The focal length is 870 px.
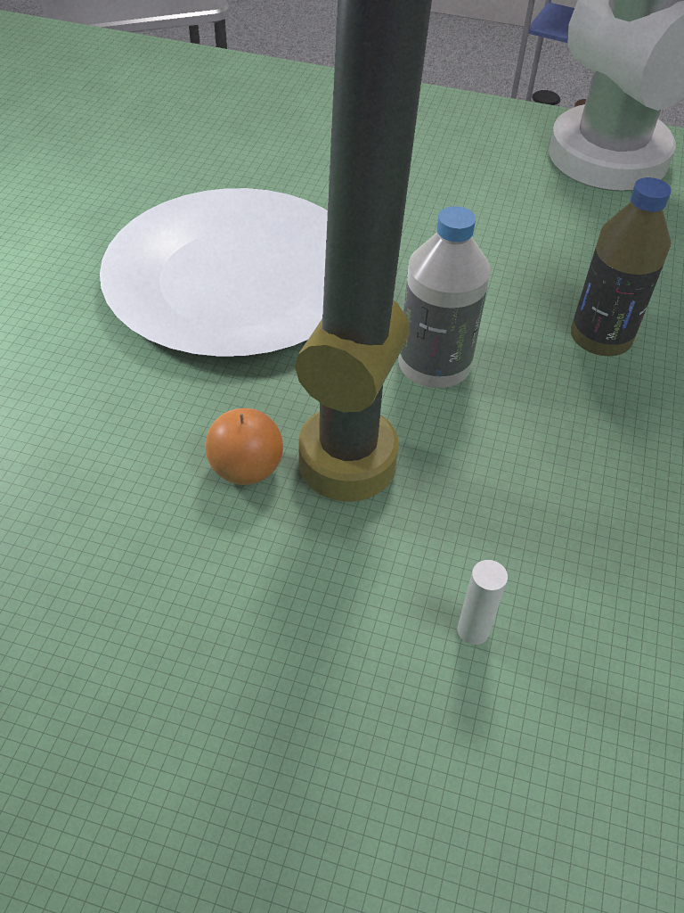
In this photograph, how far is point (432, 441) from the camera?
757 millimetres

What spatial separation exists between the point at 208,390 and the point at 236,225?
0.240 metres

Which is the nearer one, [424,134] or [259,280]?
[259,280]

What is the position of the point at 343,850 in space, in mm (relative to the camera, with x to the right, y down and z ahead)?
(1, 245, 541)

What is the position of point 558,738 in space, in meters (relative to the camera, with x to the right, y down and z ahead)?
(0.147, 0.192, 0.591)

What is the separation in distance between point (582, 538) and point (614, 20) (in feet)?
1.856

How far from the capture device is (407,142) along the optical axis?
488 millimetres

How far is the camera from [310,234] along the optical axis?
0.923 m

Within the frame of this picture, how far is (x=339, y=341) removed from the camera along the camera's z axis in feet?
1.951

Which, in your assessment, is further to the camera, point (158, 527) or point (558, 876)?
point (158, 527)

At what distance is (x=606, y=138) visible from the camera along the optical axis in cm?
99.2

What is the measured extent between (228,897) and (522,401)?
1.556 ft

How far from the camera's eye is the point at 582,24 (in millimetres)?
938

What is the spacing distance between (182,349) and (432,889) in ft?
1.609

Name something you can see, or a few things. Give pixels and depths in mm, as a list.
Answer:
- plate (220, 272): 889 mm

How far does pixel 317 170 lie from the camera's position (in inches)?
40.11

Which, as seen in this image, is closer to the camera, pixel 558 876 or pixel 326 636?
pixel 558 876

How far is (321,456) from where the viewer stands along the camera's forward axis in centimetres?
69.8
